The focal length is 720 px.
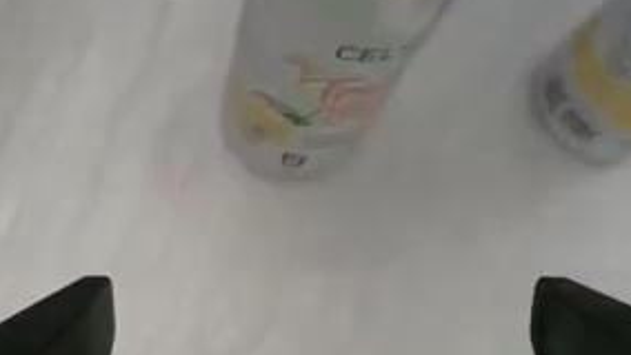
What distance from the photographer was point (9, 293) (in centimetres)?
24.6

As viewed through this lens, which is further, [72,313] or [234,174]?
[234,174]

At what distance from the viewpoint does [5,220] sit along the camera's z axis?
0.836 feet

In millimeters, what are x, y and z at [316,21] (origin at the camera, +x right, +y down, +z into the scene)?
(0, -40, 187)

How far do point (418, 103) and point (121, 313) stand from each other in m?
0.151

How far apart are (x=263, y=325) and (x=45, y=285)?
0.080 m

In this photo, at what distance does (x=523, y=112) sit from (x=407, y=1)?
0.160 meters

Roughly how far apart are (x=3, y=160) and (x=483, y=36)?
0.212m

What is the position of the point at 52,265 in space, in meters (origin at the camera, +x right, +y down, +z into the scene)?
(-0.096, 0.032, 0.253)

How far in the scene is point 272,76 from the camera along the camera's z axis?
0.217 m

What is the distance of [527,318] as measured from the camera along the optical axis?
0.944ft

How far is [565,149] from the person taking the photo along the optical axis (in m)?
0.320

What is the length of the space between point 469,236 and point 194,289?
0.112 meters

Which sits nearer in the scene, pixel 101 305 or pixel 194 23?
pixel 101 305

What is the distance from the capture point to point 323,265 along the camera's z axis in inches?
10.89

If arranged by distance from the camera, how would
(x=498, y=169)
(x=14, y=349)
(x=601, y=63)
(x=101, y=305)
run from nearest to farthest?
1. (x=14, y=349)
2. (x=101, y=305)
3. (x=601, y=63)
4. (x=498, y=169)

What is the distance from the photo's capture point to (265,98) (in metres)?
0.230

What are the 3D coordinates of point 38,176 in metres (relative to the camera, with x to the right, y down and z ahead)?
(-0.105, 0.000, 0.263)

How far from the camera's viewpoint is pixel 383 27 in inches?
7.34

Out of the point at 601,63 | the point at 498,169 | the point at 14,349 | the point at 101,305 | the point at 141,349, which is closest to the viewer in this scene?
the point at 14,349

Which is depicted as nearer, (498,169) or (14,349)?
(14,349)

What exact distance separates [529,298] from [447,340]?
3.9cm

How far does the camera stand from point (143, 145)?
10.91 inches
